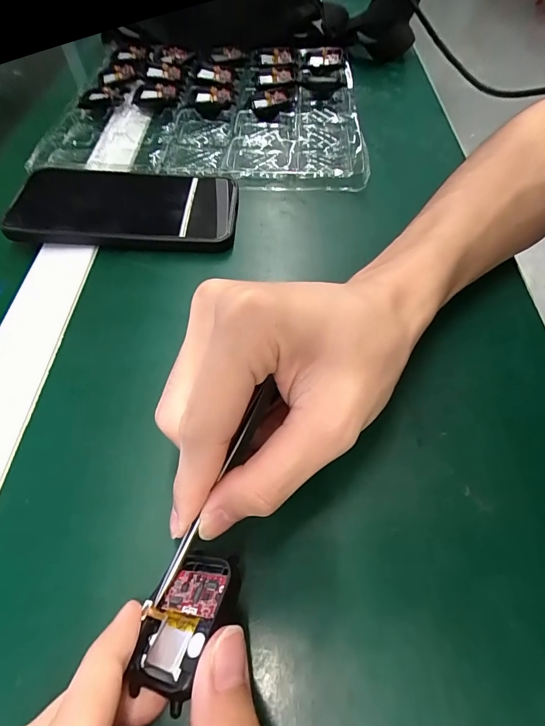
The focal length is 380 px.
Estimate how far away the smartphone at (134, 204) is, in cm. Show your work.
Opposite edges: (10, 206), (236, 218)
True span across the view ≈ 17.1 cm
Span in pixels = √((236 - 10)² + (218 - 206)²) = 226 px
Distance = focal length · true span / span in pixels = 380 · 17.1 / 226 = 28.8 cm
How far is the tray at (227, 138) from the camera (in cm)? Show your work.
Opposite edges: (25, 163), (369, 163)
True span across the view ≈ 34.3 cm
Span in pixels = 369 - 25 = 344 px
Distance = focal length · true span / span in pixels = 380 · 34.3 / 344 = 37.9 cm
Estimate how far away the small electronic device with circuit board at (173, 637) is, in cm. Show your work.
Opposite edges: (201, 555), (134, 698)
True span across the view ≈ 5.8 cm
Span in pixels = √((201 - 134)² + (698 - 555)²) = 158 px
Distance = focal length · true span / span in pixels = 380 · 5.8 / 158 = 13.9 cm
